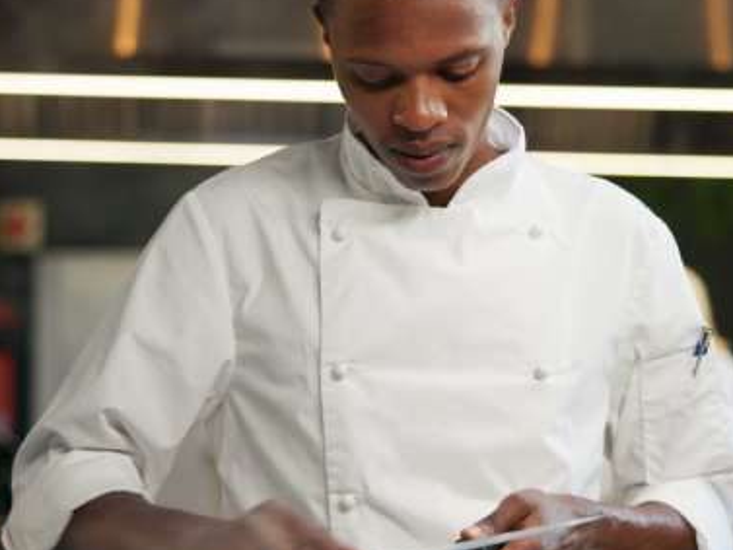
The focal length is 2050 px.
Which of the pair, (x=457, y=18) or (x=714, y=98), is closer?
(x=457, y=18)

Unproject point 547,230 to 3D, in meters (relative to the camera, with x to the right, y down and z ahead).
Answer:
(0.14, -0.04, 1.64)

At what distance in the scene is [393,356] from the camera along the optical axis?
161 centimetres

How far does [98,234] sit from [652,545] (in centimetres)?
689

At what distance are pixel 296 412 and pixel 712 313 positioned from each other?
663 cm

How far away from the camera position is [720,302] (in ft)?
26.4

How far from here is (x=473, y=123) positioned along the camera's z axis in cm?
148

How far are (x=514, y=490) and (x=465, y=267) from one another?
0.19 metres

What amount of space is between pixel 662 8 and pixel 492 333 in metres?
2.50

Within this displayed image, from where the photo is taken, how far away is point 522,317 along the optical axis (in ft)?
5.30

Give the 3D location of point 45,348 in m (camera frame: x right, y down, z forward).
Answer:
(-1.27, 0.29, 8.18)

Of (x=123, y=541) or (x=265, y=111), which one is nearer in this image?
(x=123, y=541)

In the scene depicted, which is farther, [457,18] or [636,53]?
[636,53]

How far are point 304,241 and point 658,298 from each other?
285 millimetres

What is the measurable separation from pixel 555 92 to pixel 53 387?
471 cm

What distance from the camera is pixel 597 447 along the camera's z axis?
1622 millimetres

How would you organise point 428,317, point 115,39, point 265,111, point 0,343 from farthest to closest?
point 0,343 > point 265,111 > point 115,39 > point 428,317

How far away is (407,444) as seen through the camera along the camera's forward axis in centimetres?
158

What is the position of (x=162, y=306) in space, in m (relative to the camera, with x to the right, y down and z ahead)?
(-0.15, 0.02, 1.55)

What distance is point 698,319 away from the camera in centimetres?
164

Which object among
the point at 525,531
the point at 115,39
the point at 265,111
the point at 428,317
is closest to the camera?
the point at 525,531

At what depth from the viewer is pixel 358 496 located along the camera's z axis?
1553 mm

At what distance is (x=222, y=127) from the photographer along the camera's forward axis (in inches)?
189
